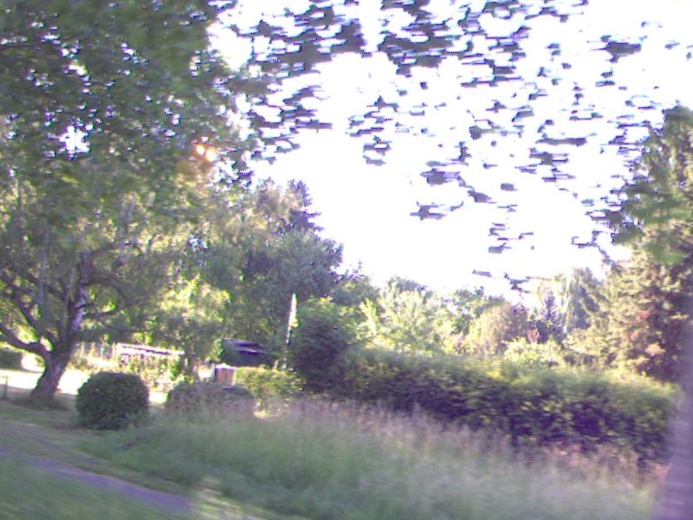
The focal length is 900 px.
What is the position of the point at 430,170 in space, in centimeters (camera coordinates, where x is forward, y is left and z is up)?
(992, -92, 92)

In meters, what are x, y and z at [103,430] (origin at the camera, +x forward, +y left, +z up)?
(24.90, 6.13, -4.31)

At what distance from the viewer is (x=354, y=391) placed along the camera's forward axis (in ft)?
86.4

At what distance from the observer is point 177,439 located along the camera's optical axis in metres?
20.7

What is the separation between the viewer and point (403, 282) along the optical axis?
7653 centimetres

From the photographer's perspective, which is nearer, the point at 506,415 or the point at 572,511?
the point at 572,511

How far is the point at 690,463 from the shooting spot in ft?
16.6

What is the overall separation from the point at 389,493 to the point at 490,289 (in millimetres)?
7723

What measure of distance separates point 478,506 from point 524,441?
7.13 meters

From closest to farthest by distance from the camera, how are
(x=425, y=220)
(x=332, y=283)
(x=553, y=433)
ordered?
(x=425, y=220) < (x=553, y=433) < (x=332, y=283)

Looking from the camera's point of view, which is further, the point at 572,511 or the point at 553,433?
the point at 553,433

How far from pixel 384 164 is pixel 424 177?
92 centimetres

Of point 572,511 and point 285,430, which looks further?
point 285,430

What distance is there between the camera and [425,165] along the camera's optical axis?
10492 millimetres

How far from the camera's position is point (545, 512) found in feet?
47.7

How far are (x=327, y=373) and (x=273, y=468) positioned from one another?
1015 centimetres

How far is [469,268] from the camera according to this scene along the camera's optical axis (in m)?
9.13

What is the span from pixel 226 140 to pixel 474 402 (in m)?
9.33

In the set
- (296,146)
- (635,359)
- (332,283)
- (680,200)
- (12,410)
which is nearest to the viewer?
(680,200)

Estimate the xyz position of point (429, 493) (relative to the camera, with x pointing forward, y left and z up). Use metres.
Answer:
(15.50, -1.40, -3.87)

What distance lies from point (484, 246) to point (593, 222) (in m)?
1.22

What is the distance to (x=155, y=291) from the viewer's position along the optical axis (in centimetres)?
2943

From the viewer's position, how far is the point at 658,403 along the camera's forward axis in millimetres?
19546
